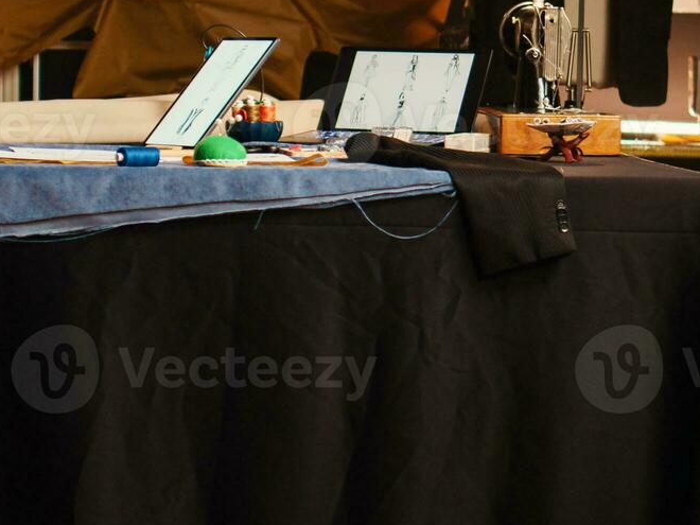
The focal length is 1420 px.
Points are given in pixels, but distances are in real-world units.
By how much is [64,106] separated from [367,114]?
692 mm

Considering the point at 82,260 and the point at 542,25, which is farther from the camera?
the point at 542,25

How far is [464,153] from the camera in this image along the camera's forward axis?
2.53 metres

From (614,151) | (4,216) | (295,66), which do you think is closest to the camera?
(4,216)

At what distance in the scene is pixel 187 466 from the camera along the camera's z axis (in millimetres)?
2360

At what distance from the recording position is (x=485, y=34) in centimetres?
487

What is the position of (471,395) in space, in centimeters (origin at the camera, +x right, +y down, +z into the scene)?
(20, 22, 234)

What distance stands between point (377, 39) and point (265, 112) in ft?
6.88

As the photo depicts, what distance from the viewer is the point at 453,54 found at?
3.13 metres

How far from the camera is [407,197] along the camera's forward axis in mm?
2308

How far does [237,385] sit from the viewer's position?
2337 mm

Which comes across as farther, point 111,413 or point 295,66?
point 295,66

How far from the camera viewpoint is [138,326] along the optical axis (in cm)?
233

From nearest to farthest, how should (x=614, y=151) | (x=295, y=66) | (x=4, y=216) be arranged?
(x=4, y=216) < (x=614, y=151) < (x=295, y=66)

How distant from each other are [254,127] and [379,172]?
54cm

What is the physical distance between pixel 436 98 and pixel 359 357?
0.94 metres

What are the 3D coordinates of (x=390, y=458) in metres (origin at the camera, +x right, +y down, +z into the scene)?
(0.07, 0.32, 2.34)

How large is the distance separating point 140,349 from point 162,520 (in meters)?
0.28

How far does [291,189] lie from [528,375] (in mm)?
495

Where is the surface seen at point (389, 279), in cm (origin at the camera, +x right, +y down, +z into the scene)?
(6, 3, 233)

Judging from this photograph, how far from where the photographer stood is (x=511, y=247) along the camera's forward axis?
2265 mm

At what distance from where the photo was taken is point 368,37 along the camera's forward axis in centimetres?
489
